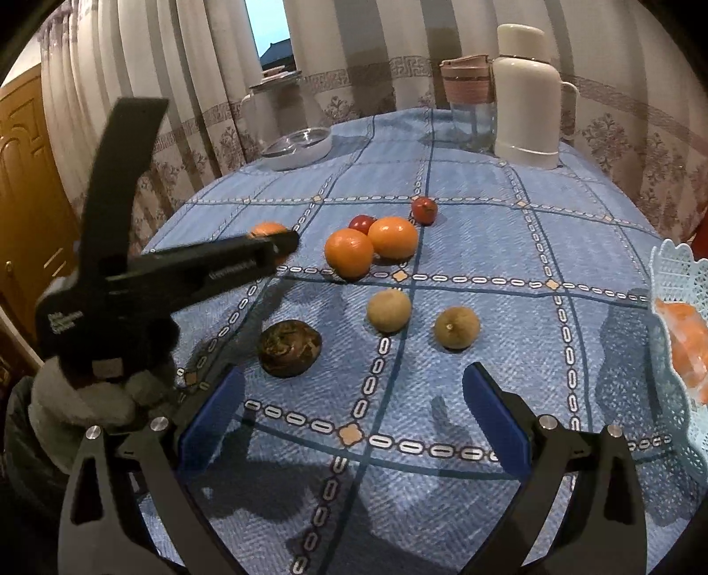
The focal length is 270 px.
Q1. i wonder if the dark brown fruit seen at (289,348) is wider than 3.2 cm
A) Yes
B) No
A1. A

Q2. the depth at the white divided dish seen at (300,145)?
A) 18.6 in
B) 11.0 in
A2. A

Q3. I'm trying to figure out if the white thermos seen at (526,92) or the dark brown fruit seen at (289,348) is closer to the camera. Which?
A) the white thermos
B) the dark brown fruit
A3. B

